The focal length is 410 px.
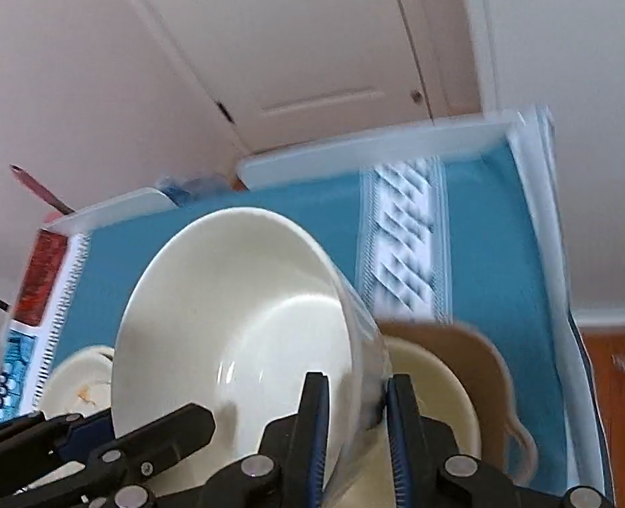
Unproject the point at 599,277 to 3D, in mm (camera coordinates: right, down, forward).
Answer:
(527, 36, 633)

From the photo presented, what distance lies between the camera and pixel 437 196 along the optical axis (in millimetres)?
288

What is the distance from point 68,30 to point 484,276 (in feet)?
3.583

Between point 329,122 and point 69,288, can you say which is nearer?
point 69,288

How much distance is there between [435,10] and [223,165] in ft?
2.970

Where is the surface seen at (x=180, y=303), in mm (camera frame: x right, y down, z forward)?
(-55, 20, 166)

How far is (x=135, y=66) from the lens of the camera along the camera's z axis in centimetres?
104.0

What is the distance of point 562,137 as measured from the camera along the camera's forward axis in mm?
430

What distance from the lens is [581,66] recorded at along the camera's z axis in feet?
1.130

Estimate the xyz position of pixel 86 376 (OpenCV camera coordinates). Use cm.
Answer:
(-19.4, 10.0, 30.4)

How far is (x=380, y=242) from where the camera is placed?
287 millimetres

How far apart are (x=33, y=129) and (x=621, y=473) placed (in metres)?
1.486

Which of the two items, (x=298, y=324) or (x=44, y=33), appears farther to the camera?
(x=44, y=33)

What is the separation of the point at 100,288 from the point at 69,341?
6.6 centimetres

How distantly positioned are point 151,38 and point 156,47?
0.037 metres

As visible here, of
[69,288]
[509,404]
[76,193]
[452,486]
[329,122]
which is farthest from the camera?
[329,122]

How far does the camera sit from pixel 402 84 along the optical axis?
1.152 meters

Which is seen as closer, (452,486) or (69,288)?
(452,486)

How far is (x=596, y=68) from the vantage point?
33.7 centimetres

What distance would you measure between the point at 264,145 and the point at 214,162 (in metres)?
0.206

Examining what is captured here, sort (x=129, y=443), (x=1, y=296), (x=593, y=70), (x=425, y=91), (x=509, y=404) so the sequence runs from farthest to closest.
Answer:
(x=425, y=91), (x=1, y=296), (x=593, y=70), (x=509, y=404), (x=129, y=443)

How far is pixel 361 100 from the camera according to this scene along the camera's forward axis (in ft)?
4.084

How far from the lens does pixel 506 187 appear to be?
266mm
